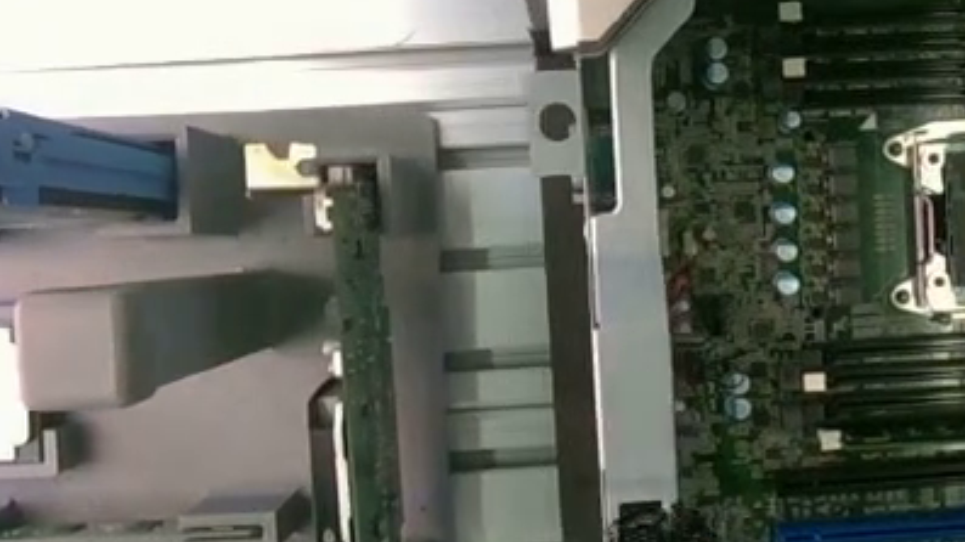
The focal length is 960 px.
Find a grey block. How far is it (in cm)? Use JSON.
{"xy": [100, 346], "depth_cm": 22.9}
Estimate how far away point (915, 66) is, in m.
0.359
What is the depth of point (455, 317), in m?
0.377
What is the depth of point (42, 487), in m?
0.367
